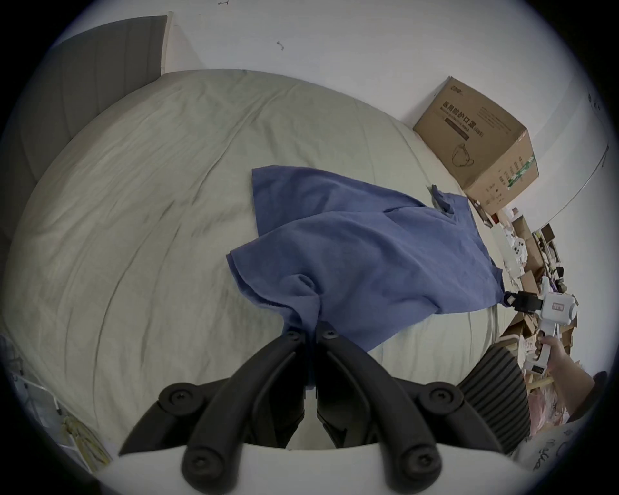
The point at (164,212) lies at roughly 6.1 in from the camera.
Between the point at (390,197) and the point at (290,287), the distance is 9.0 in.
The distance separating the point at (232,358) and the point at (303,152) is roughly 11.9 in.
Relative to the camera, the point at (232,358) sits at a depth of 4.7 in.
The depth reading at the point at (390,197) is 10.7 in.
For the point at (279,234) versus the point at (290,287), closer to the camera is the point at (290,287).
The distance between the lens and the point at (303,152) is 11.1 in.
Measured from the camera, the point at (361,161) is 13.2 in away.
